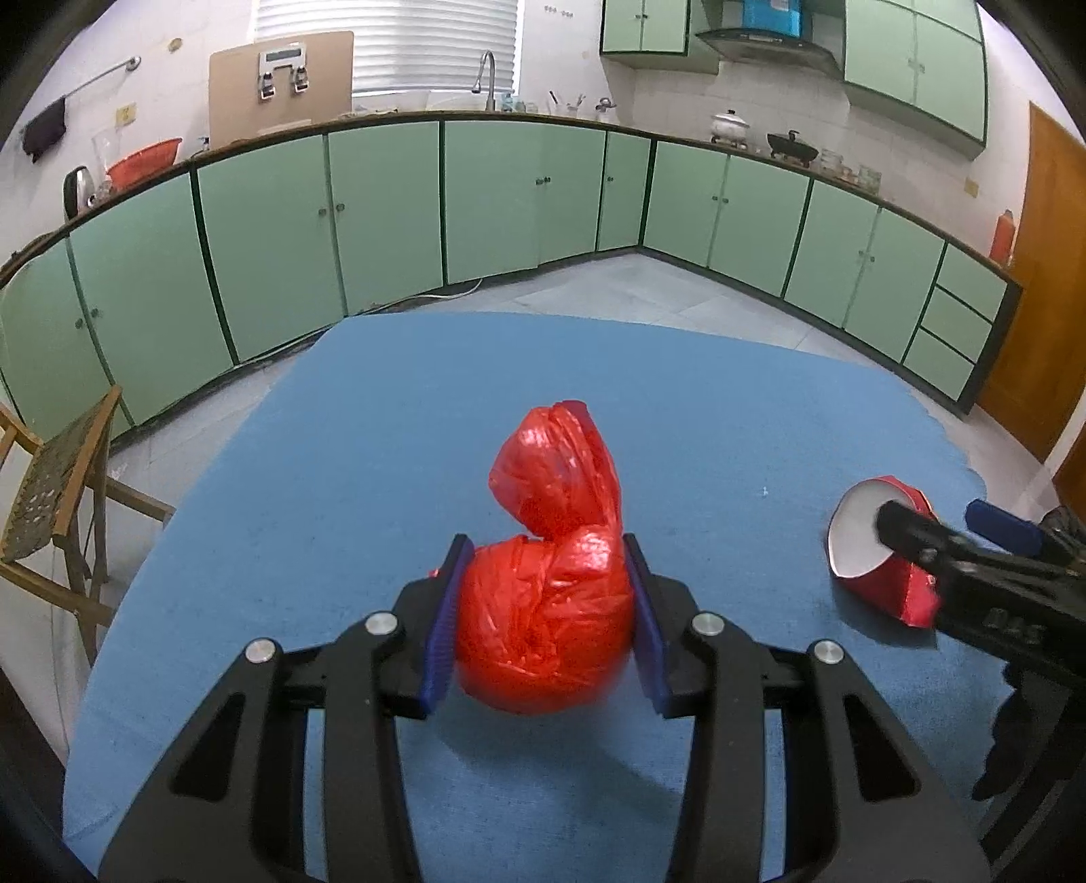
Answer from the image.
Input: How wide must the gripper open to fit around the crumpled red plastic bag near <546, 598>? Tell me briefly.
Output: Somewhere near 1.6 inches.
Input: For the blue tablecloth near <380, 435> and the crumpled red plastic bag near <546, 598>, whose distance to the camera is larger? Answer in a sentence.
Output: The blue tablecloth lies farther out.
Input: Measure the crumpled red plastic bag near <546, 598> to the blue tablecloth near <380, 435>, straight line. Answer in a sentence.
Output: That's roughly 6.5 inches.
